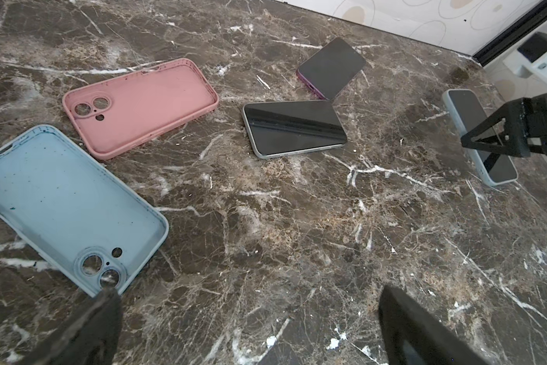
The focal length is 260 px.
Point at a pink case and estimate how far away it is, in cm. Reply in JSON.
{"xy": [155, 99], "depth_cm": 29.0}
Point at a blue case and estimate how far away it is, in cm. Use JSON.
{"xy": [88, 223], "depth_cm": 21.8}
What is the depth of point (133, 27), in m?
0.333
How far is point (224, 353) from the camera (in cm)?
21.1
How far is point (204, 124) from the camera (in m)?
0.304
